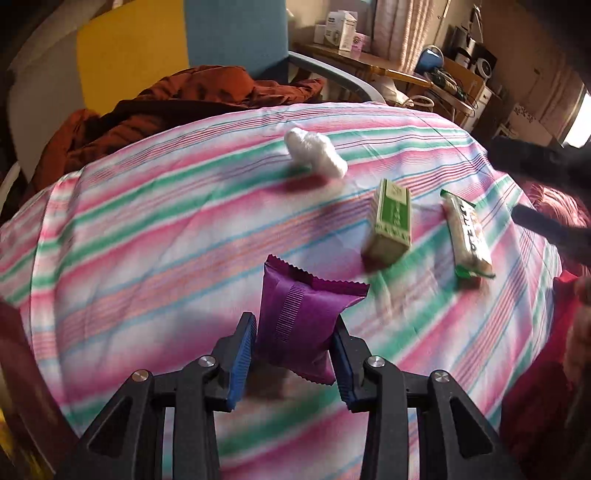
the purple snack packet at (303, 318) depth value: 98 mm
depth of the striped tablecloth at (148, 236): 160 mm
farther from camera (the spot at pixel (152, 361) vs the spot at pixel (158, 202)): The spot at pixel (158, 202)
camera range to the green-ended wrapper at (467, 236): 175 mm
